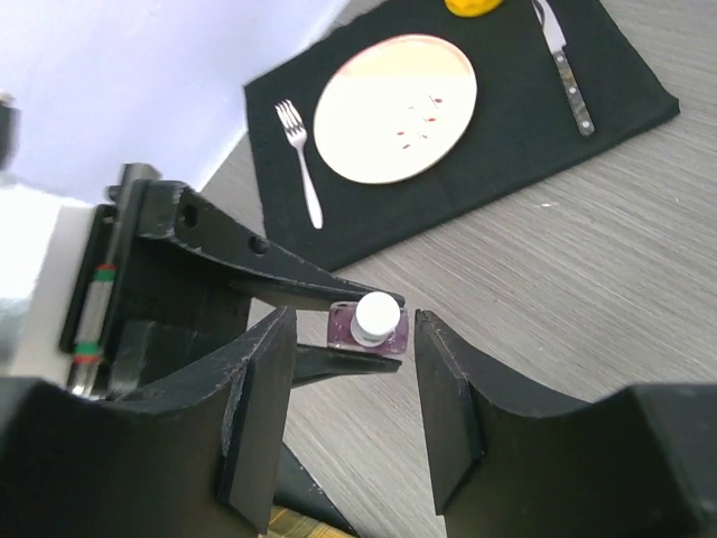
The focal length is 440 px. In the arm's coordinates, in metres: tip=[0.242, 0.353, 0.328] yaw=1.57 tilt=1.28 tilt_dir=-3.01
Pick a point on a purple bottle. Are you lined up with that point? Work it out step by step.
Purple bottle: pixel (372, 325)
Going straight down, the gripper lands at: (356, 323)
Error right in the image ≈ 0.005 m
Error up in the image ≈ -0.001 m
Image right, in the arm's axes = (cos(yaw), sin(yaw)) = (cos(1.57), sin(1.57)) = (0.001, 1.000)
Image up, in the arm's axes = (-sin(yaw), cos(yaw)) = (-1.000, 0.001)
Move = error right * image right + error up * image up = 0.005 * (0.001, 1.000) + (-0.001) * (-1.000, 0.001) = (0.001, 0.005) m
New position = tip + move = (0.242, 0.353) + (0.001, 0.005) = (0.243, 0.358) m
Distance to move = sqrt(0.001^2 + 0.005^2) = 0.005 m
Lined up (within 0.02 m)? 0.005 < 0.02, so yes
